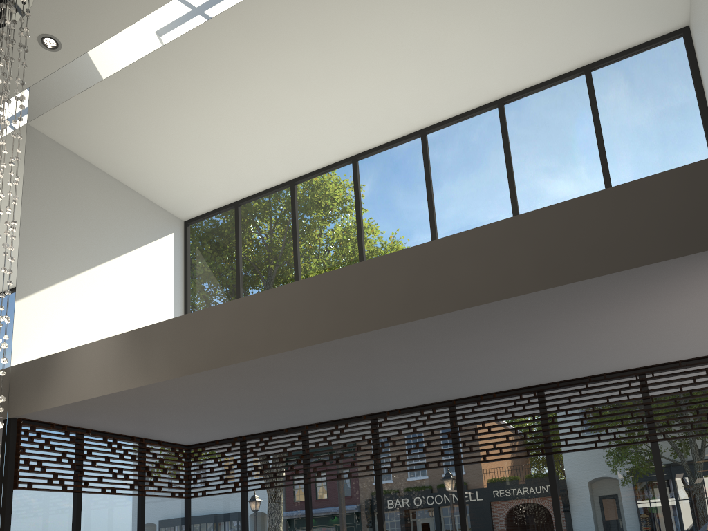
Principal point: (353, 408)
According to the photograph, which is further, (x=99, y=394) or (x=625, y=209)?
(x=99, y=394)

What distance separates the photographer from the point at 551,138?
597 cm

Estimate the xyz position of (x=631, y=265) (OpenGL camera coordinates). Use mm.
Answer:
(1484, 767, -3187)

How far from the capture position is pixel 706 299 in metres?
3.68

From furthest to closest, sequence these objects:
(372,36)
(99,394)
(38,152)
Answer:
(38,152)
(372,36)
(99,394)

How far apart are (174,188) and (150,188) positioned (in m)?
0.29

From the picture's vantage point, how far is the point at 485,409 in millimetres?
5725

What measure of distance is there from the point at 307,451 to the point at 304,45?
3.97 metres

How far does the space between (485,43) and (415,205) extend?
1.63 metres

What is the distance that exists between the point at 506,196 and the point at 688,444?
9.75ft

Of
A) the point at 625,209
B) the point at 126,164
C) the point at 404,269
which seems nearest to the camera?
the point at 625,209

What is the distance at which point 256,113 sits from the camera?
6.27m

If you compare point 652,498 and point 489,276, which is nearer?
point 489,276

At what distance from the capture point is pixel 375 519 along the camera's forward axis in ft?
20.2

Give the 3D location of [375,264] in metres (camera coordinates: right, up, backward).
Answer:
(0.14, 0.95, -3.93)

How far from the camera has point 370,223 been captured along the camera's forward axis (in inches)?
268

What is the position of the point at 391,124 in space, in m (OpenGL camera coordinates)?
(0.41, 3.13, -6.55)

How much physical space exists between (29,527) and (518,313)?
4.72m

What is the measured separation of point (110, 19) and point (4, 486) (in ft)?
13.6

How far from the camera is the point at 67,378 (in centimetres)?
519

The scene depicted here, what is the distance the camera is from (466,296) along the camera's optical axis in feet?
11.8

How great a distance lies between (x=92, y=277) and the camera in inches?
261

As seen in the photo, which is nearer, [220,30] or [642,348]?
[642,348]
